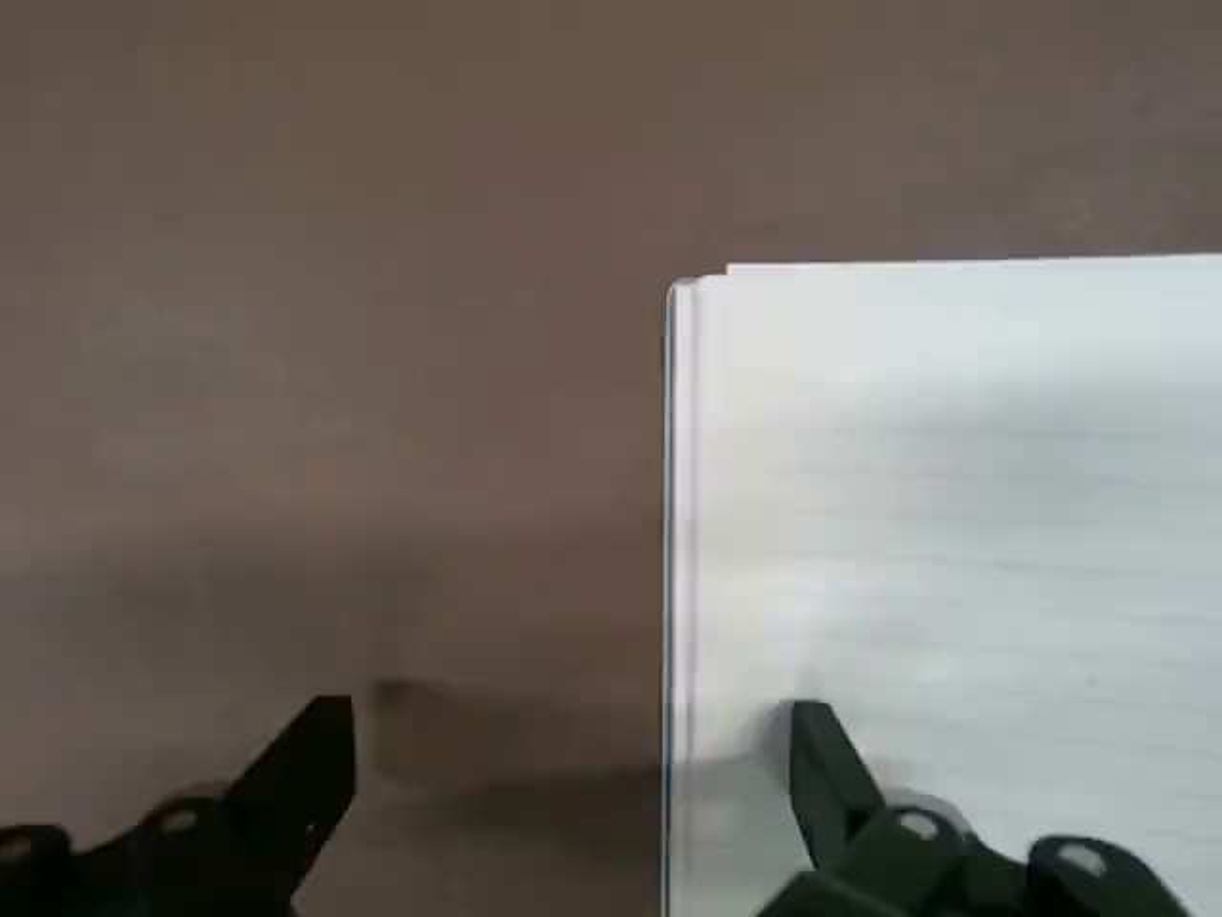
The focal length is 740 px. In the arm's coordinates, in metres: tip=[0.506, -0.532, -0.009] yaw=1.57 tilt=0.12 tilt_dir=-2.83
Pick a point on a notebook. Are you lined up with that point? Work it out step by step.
Notebook: pixel (944, 472)
Where the gripper would land: (575, 709)
Gap right in the picture ≈ 0.072 m
Gap up in the picture ≈ 0.050 m
Picture right, in the arm's axes = (cos(yaw), sin(yaw)) = (cos(1.57), sin(1.57)) = (0.001, 1.000)
Picture up, in the arm's axes = (-sin(yaw), cos(yaw)) = (-1.000, 0.001)
Move = gap right × picture right + gap up × picture up = 0.072 × (0.001, 1.000) + 0.050 × (-1.000, 0.001) = (-0.050, 0.072) m
Goal = tip + move = (0.506, -0.532) + (-0.050, 0.072) = (0.456, -0.460) m
Distance to move = √((-0.050)² + 0.072²) = 0.088 m
Lined up (within 0.02 m)? 0.088 ≥ 0.02, so no
